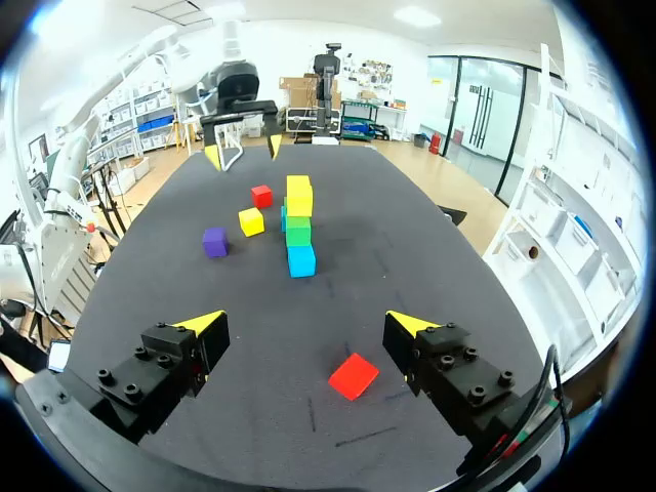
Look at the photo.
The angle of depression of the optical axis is 42 degrees.
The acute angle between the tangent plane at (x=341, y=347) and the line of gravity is 90 degrees.
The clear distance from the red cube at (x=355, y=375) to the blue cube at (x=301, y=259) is 12.1 centimetres.
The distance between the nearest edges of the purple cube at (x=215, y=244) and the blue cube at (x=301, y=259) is 9.0 centimetres.
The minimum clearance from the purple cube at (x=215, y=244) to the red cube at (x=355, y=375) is 21.2 centimetres.
